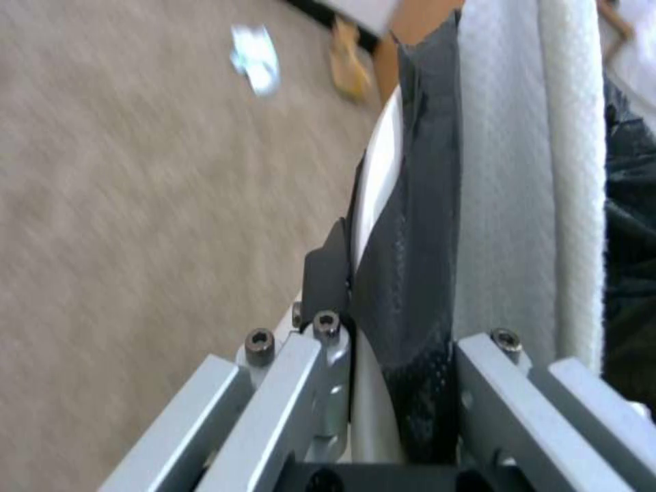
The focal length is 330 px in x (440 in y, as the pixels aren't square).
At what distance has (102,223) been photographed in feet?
1.525

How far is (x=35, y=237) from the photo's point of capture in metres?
0.419

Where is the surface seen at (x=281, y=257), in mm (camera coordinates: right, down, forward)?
(-80, 15, 585)

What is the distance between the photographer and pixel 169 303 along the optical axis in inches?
18.27

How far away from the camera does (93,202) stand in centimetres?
47.0

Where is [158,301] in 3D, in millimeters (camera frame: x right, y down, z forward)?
(-234, 57, 457)

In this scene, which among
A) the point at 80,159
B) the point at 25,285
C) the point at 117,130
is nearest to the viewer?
the point at 25,285

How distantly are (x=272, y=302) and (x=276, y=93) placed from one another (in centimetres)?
40.3

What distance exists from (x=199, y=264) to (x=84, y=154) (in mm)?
209

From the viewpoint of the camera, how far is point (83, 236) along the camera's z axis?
446 mm

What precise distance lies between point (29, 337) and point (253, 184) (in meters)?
0.359

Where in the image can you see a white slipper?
(506, 171)

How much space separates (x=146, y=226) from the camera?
493 millimetres

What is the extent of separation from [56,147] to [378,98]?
77.2 cm

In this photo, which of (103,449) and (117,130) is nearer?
(103,449)

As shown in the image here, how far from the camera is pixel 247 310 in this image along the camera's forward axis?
0.513 m

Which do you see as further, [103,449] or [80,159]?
[80,159]

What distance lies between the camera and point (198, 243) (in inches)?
20.54
